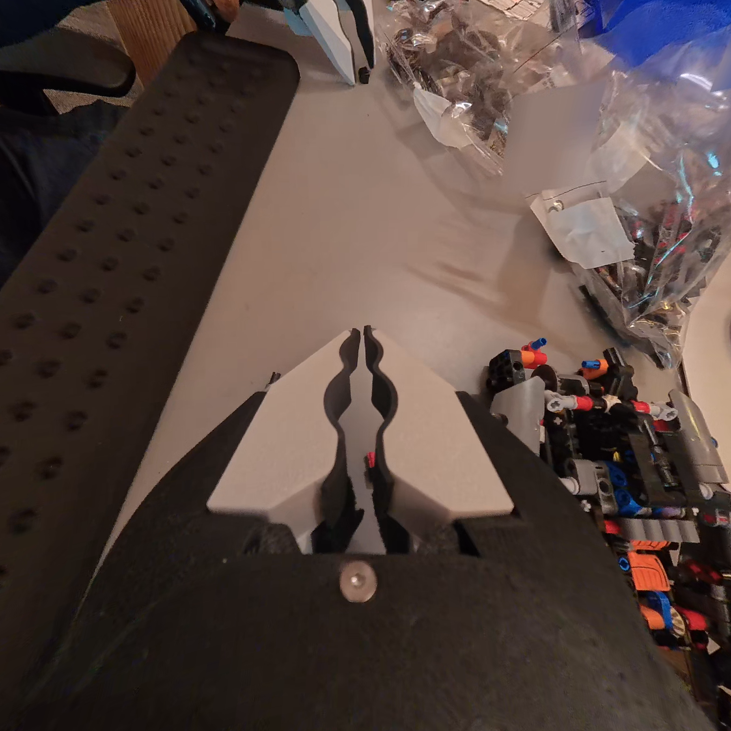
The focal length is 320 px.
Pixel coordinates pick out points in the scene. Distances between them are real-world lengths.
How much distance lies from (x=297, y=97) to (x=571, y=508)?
0.354 meters

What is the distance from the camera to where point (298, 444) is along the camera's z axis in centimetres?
7.7

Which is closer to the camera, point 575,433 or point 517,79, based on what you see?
point 575,433

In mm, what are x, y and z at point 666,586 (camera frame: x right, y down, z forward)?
(145, 106, 156)

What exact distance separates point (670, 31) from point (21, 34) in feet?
1.961

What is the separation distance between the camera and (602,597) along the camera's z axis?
2.06 inches

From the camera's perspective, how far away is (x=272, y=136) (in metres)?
0.249

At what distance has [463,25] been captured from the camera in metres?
0.272

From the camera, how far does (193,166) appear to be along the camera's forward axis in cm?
21.2

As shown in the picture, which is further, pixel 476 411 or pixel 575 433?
pixel 575 433

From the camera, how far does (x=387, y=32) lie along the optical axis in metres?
0.280

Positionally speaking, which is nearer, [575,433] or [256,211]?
[575,433]

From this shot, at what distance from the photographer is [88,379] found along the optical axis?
157 mm

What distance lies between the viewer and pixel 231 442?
0.078 m

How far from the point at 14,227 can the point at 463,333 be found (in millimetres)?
336

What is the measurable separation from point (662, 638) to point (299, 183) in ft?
1.113

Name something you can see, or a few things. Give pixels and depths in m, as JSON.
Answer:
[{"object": "partly built lego model", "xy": [597, 442], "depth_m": 0.162}, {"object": "blue bin", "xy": [659, 15], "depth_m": 0.310}, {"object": "black perforated mat", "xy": [106, 269], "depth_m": 0.178}]

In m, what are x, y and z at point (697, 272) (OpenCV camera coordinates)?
(0.219, -0.062, 0.212)
